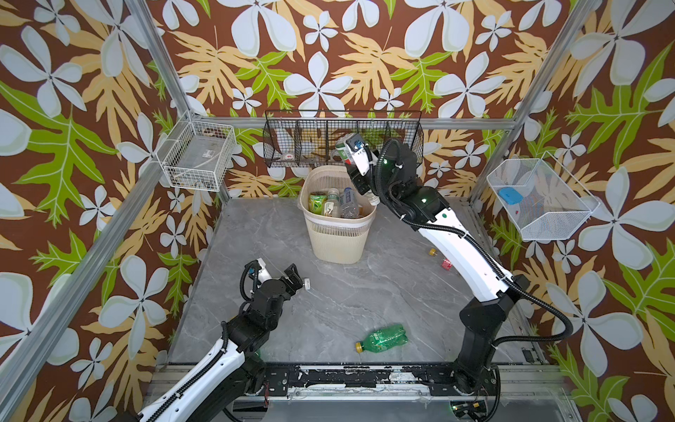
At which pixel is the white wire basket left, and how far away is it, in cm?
(197, 154), 87.0 cm
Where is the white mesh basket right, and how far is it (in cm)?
(542, 201), 83.4 cm
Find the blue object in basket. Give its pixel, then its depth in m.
(509, 194), 0.874 m
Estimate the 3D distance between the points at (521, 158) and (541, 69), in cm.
28.1
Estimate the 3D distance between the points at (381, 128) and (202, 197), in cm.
76.5
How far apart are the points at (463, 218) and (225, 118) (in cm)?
107.3
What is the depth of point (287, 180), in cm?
118.8
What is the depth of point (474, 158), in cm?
108.9
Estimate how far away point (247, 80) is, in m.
0.844
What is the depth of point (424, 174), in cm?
114.8
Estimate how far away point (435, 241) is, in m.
0.507
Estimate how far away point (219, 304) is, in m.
0.914
